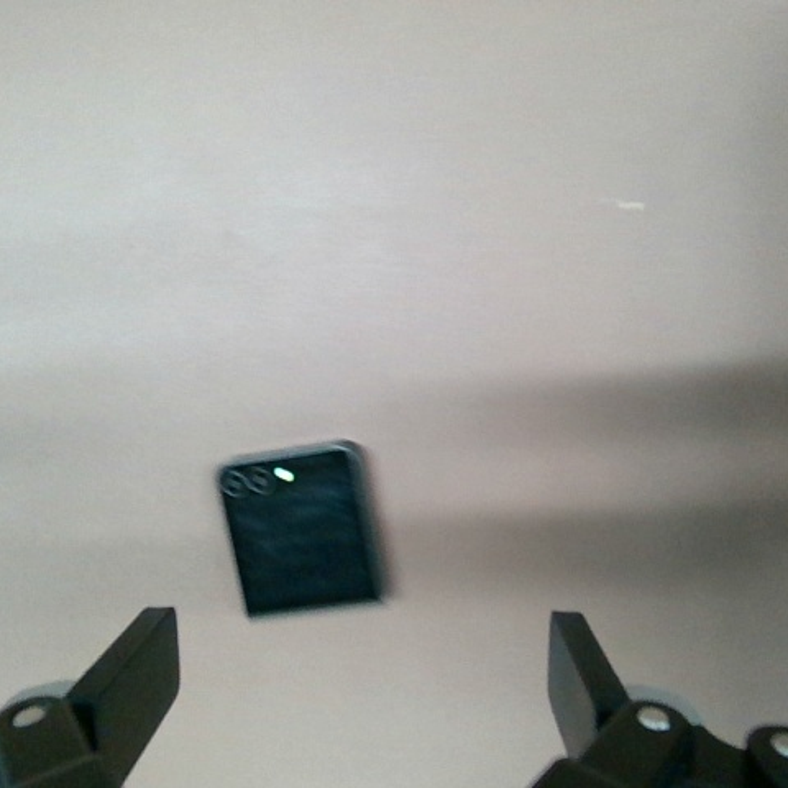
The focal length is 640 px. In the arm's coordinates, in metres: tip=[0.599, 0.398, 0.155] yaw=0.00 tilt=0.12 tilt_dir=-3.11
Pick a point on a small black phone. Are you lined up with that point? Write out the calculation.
Small black phone: pixel (299, 516)
Going straight down, the gripper lands at: (424, 478)
Offset right in the image ≈ -0.063 m
Offset up in the image ≈ -0.020 m
Image right, in the arm's axes = (cos(yaw), sin(yaw)) = (cos(0.00), sin(0.00)) = (1.000, 0.000)
Image up, in the arm's axes = (-sin(yaw), cos(yaw)) = (0.000, 1.000)
Move = offset right · image right + offset up · image up = -0.063 · (1.000, 0.000) + (-0.020) · (0.000, 1.000) = (-0.063, -0.020) m
Target = tip + move = (0.599, 0.398) + (-0.063, -0.020) = (0.536, 0.378) m
Distance to move = √((-0.063)² + (-0.020)²) = 0.066 m
Lined up (within 0.02 m)? 0.066 ≥ 0.02, so no
